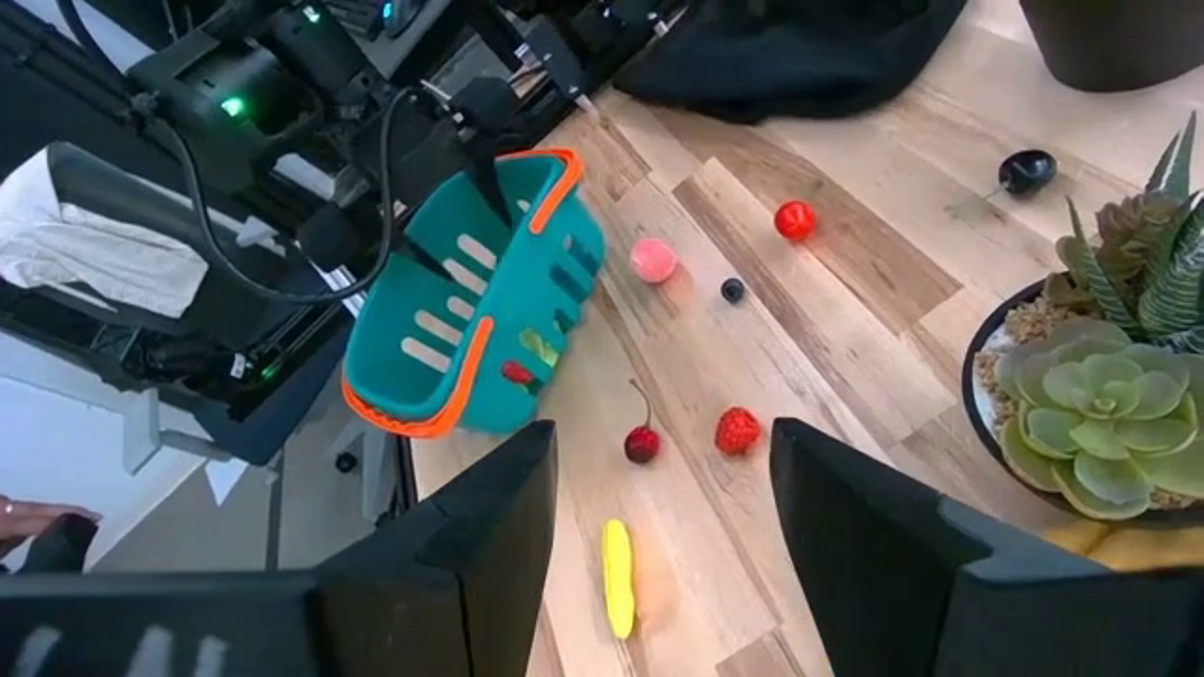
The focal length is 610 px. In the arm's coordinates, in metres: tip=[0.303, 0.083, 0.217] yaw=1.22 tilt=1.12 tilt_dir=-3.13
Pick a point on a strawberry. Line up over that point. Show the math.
Strawberry: pixel (738, 431)
Spot straight below the gripper: (955, 642)
Error right in the picture ≈ -0.076 m
Error up in the picture ≈ 0.114 m
Picture right, in the arm's axes = (cos(yaw), sin(yaw)) = (cos(1.22), sin(1.22)) = (0.344, 0.939)
Picture up, in the arm's axes = (-sin(yaw), cos(yaw)) = (-0.939, 0.344)
Move = error right * picture right + error up * picture up = -0.076 * (0.344, 0.939) + 0.114 * (-0.939, 0.344) = (-0.133, -0.032) m
Target = tip + move = (0.303, 0.083) + (-0.133, -0.032) = (0.170, 0.051) m
Distance to move = sqrt((-0.133)^2 + (-0.032)^2) = 0.137 m
Lined up before moving (within 0.02 m)? 0.137 >= 0.02, so no
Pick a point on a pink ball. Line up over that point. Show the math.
Pink ball: pixel (653, 260)
Spot straight below the gripper: (955, 642)
Error right in the picture ≈ -0.119 m
Error up in the picture ≈ 0.263 m
Picture right, in the arm's axes = (cos(yaw), sin(yaw)) = (cos(1.22), sin(1.22)) = (0.344, 0.939)
Picture up, in the arm's axes = (-sin(yaw), cos(yaw)) = (-0.939, 0.344)
Move = error right * picture right + error up * picture up = -0.119 * (0.344, 0.939) + 0.263 * (-0.939, 0.344) = (-0.288, -0.021) m
Target = tip + move = (0.303, 0.083) + (-0.288, -0.021) = (0.015, 0.062) m
Distance to move = sqrt((-0.288)^2 + (-0.021)^2) = 0.289 m
Lined up before moving (within 0.02 m)? 0.289 >= 0.02, so no
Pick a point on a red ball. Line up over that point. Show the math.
Red ball: pixel (796, 215)
Spot straight below the gripper: (955, 642)
Error right in the picture ≈ -0.013 m
Error up in the picture ≈ 0.249 m
Picture right, in the arm's axes = (cos(yaw), sin(yaw)) = (cos(1.22), sin(1.22)) = (0.344, 0.939)
Picture up, in the arm's axes = (-sin(yaw), cos(yaw)) = (-0.939, 0.344)
Move = error right * picture right + error up * picture up = -0.013 * (0.344, 0.939) + 0.249 * (-0.939, 0.344) = (-0.238, 0.073) m
Target = tip + move = (0.303, 0.083) + (-0.238, 0.073) = (0.065, 0.156) m
Distance to move = sqrt((-0.238)^2 + 0.073^2) = 0.249 m
Lined up before moving (within 0.02 m)? 0.249 >= 0.02, so no
